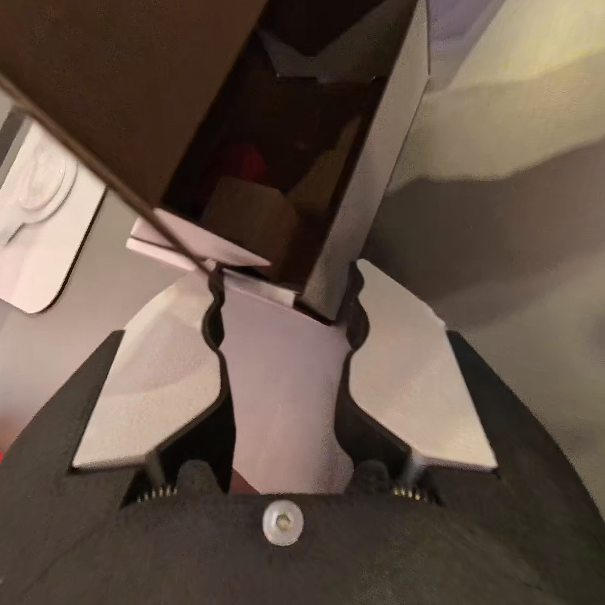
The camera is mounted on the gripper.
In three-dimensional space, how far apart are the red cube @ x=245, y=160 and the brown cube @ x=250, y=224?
roughly 56 mm
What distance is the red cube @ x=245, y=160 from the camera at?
roughly 174 mm
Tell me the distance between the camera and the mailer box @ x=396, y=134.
roughly 164 mm
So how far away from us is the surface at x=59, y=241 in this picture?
roughly 276 mm
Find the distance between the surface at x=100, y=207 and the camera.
roughly 272 mm
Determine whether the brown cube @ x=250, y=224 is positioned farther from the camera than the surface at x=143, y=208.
yes
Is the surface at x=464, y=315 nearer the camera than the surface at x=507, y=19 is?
yes
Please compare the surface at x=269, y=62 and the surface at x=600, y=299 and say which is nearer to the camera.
the surface at x=600, y=299
